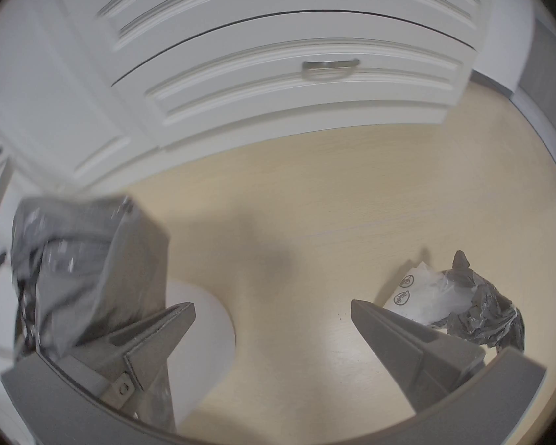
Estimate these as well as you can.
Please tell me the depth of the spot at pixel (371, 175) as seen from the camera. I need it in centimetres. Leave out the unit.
31.9
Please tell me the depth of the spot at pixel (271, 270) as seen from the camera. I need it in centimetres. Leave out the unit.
27.7
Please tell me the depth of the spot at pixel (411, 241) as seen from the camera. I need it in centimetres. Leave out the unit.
25.7
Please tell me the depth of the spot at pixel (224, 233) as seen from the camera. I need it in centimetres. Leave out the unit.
31.6
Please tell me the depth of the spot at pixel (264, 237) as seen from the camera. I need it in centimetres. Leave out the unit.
30.1
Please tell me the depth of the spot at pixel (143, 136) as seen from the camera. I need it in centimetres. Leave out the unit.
29.4
